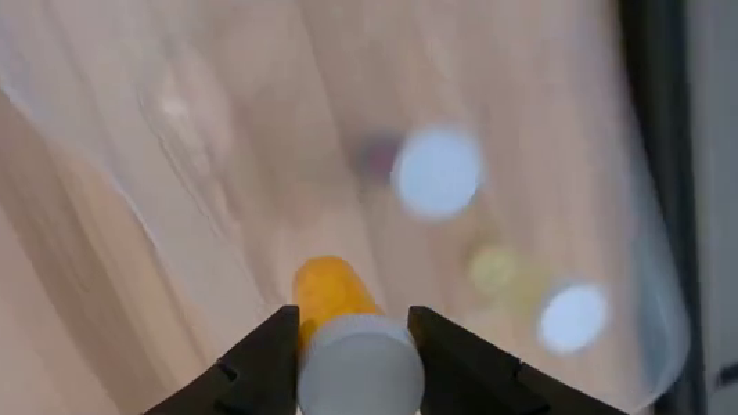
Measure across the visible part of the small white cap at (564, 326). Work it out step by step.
Real size ≈ 3.4 cm
Opposite edges: (545, 346), (600, 291)
Size in pixels = √((600 − 545)² + (346 − 291)²) = 78 px
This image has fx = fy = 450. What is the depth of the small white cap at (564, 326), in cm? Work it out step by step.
Distance from the camera = focal length × real size / size in pixels = 450 × 3.4 / 78 = 19.6 cm
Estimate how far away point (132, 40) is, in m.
0.176
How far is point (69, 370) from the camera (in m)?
0.212
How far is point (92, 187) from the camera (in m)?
0.189
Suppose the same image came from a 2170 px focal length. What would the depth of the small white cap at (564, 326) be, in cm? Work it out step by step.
Distance from the camera = focal length × real size / size in pixels = 2170 × 3.4 / 78 = 94.6 cm
